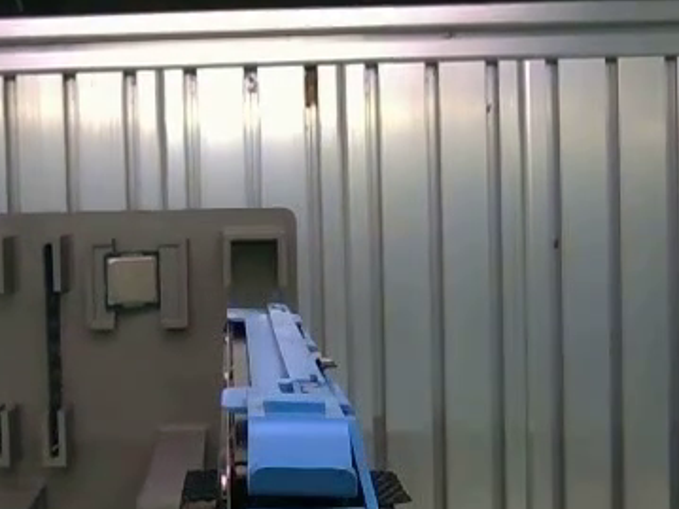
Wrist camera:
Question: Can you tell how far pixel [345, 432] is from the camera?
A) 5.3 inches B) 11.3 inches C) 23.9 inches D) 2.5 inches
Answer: A) 5.3 inches

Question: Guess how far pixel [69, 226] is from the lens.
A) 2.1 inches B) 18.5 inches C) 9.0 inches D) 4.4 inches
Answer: B) 18.5 inches

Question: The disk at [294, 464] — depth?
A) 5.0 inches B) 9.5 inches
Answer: A) 5.0 inches

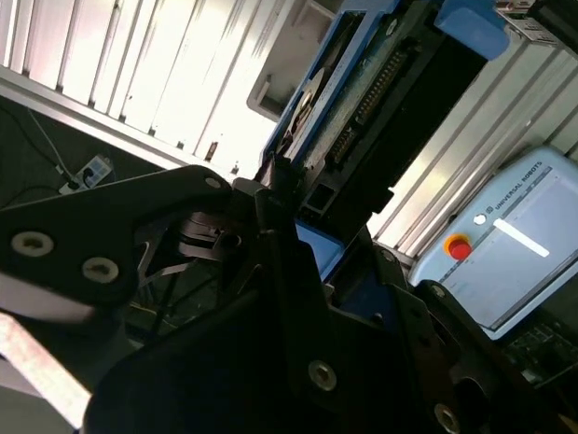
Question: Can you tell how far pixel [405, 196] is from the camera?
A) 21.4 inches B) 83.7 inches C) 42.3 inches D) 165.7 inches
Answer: A) 21.4 inches

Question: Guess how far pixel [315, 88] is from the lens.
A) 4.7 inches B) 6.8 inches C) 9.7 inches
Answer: B) 6.8 inches

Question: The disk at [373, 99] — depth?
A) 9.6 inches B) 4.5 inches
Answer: B) 4.5 inches

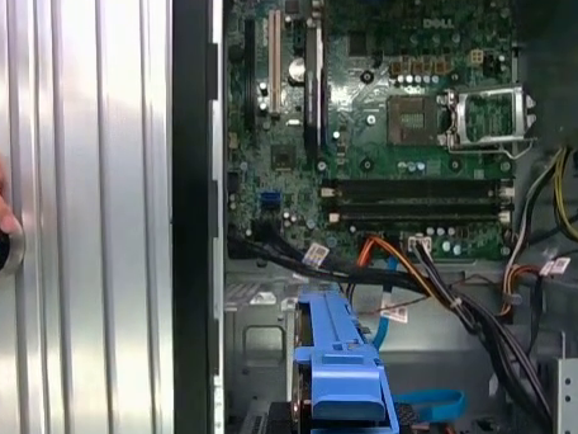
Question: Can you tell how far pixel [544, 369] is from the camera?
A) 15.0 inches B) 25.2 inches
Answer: A) 15.0 inches

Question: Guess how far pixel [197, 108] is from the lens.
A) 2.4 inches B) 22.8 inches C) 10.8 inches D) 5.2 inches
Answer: C) 10.8 inches

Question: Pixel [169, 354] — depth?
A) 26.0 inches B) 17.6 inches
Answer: B) 17.6 inches

